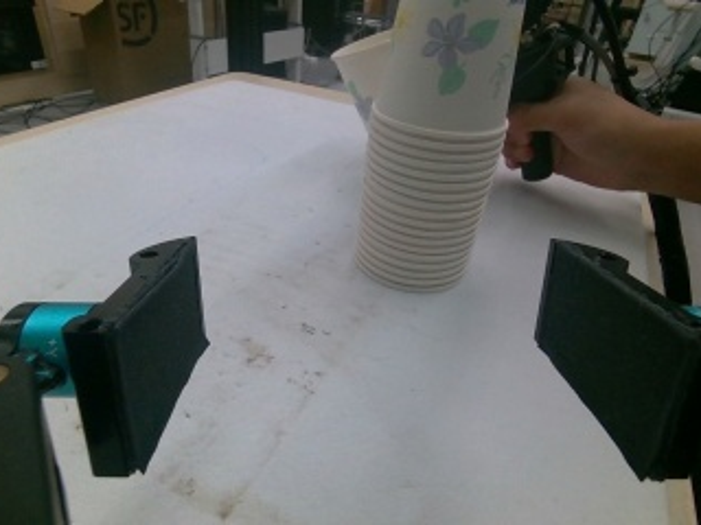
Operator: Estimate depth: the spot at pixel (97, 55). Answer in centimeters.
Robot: 227.4
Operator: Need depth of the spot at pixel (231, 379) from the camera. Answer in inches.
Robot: 8.3
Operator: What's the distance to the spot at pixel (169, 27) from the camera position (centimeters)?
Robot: 233.3
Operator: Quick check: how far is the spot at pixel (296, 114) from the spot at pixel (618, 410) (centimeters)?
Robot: 50.5
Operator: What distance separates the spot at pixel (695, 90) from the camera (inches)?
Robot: 93.5
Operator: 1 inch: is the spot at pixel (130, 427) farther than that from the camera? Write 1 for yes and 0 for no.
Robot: 1
